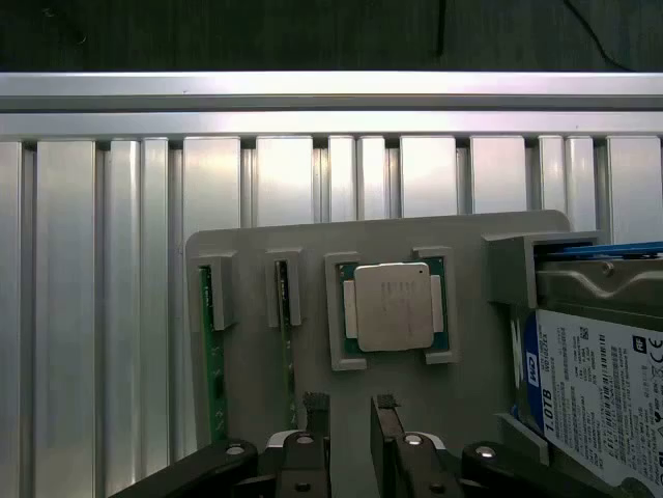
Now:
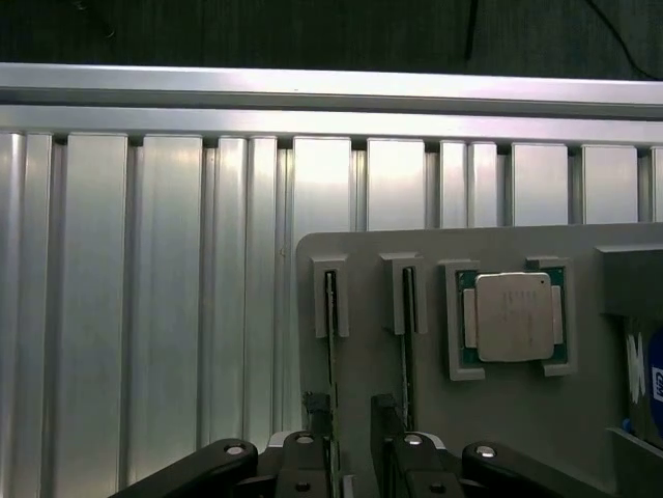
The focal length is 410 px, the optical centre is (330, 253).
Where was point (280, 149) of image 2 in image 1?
[174, 150]
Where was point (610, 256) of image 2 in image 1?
[493, 245]
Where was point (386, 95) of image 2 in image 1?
[274, 94]
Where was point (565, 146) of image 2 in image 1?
[452, 138]
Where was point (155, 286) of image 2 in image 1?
[52, 287]
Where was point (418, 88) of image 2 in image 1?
[305, 86]
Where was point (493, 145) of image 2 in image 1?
[381, 139]
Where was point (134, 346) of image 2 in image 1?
[32, 345]
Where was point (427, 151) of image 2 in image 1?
[317, 147]
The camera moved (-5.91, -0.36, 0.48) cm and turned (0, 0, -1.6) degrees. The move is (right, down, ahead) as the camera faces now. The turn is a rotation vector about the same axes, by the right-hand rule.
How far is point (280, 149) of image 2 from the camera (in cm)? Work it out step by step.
In image 1: (174, 150)
Lens distortion: small
Corrected for the turn = (174, 150) rotated by (0, 0, 1.6) degrees = (177, 146)
Shift in x = 177 - 280 = -103 px
Pixels from centre = 177 - 330 = -153 px
Depth = (focal length * move right - pixels from centre * move ahead) / shift = (410 * (-5.91) - (-153) * 0.48) / (-103) = (-2423.1 - (-73.44)) / (-103) = -2349.66 / (-103) = 22.8 cm
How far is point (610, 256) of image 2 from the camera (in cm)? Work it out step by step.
In image 1: (493, 245)
Lens distortion: small
Corrected for the turn = (493, 245) rotated by (0, 0, 1.6) degrees = (493, 250)
Shift in x = 493 - 610 = -117 px
Pixels from centre = 493 - 330 = 163 px
Depth = (focal length * move right - pixels from centre * move ahead) / shift = (410 * (-5.91) - 163 * 0.48) / (-117) = (-2423.1 - 78.24) / (-117) = -2501.34 / (-117) = 21.4 cm
